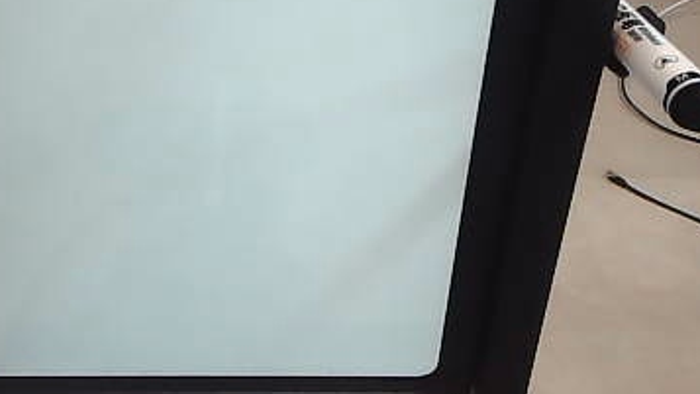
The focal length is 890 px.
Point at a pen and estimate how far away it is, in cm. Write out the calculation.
Pixel: (669, 69)
Edges: (643, 85), (679, 52)
Size in pixels = sqrt((679 - 643)^2 + (85 - 52)^2) = 49 px
Physical size: about 1.4 cm
Distance = focal length * physical size / size in pixels = 890 * 1.4 / 49 = 25.4 cm
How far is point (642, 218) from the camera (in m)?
1.63
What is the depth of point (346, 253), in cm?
35.2
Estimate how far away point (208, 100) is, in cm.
31.4
